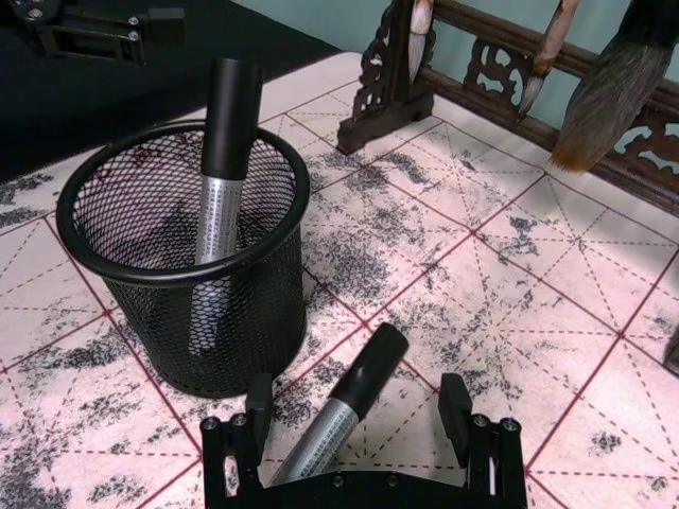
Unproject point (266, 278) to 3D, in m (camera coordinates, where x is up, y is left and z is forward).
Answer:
(-0.009, 0.026, 0.153)

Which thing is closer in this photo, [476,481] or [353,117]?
[476,481]

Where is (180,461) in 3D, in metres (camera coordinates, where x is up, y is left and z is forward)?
(-0.090, 0.068, 0.180)

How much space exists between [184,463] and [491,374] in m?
0.151

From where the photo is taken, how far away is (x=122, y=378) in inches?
7.99

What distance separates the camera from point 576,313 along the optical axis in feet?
0.778

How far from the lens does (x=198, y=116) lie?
0.360 m

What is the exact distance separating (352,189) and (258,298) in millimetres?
164

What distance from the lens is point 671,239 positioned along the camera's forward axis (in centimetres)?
27.9

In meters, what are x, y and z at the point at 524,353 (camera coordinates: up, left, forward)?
(-0.052, -0.099, 0.220)

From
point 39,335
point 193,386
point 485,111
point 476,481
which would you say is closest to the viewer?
point 476,481

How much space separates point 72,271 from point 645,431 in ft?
1.024

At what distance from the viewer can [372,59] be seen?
0.291 m

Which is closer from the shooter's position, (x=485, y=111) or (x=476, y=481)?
(x=476, y=481)

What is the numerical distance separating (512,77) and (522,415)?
0.207 meters

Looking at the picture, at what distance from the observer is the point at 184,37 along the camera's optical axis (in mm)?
230

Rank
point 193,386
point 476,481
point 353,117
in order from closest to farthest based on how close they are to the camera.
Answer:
point 476,481 → point 193,386 → point 353,117

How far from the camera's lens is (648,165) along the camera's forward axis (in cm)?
22.1

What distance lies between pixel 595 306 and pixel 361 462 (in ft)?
0.534

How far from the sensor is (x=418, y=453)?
0.186 meters

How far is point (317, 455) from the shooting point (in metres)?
0.171

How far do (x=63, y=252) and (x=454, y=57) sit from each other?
0.344 metres
